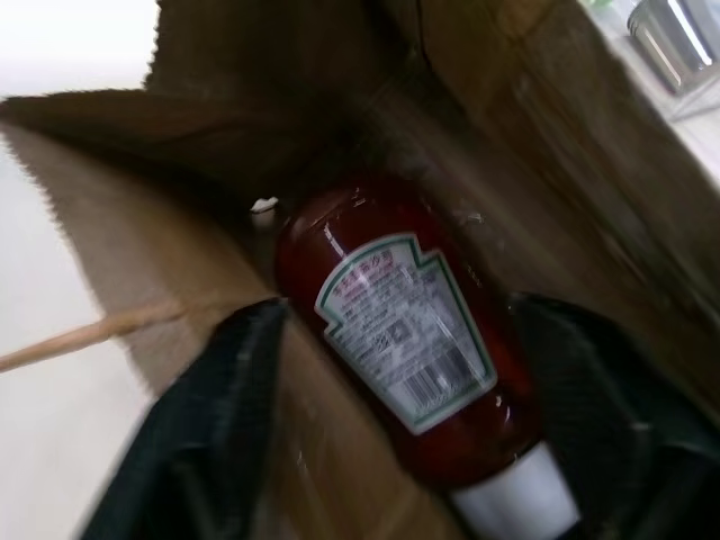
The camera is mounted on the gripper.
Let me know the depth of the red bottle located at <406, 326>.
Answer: ~123 mm
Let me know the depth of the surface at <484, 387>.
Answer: ~119 mm
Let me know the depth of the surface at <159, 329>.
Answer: ~80 mm
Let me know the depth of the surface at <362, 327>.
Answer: ~125 mm
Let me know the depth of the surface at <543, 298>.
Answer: ~90 mm
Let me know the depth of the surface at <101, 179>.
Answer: ~97 mm
